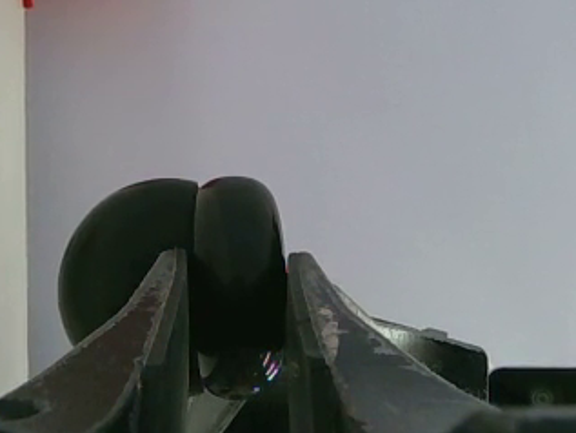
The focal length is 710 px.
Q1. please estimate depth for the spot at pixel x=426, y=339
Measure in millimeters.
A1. 237

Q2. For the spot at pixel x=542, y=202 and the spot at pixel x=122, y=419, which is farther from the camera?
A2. spot at pixel x=542, y=202

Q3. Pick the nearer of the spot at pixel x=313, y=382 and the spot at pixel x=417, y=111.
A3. spot at pixel x=313, y=382

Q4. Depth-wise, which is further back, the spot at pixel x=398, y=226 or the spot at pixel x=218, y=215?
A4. spot at pixel x=398, y=226

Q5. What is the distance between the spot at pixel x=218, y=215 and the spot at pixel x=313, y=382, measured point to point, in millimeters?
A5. 63

